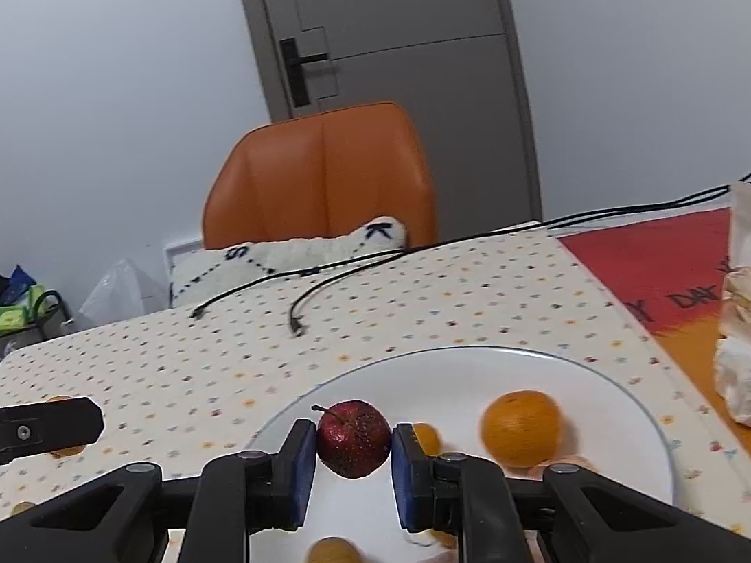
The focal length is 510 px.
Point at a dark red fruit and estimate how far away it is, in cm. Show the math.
Location: (355, 448)
Endpoints: (350, 400), (357, 478)
Span in pixels = √((357 - 350)² + (478 - 400)²) = 78 px
Actual span ≈ 2.1 cm
Depth = focal length · actual span / span in pixels = 510 · 2.1 / 78 = 13.7 cm
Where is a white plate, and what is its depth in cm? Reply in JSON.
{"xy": [480, 358], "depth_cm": 29.3}
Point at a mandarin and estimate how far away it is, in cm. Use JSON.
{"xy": [522, 430], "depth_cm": 23.0}
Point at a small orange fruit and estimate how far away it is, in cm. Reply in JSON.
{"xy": [334, 557], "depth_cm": 19.8}
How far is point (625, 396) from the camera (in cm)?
22.7
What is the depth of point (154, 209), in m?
1.726
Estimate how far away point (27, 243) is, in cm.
172.4
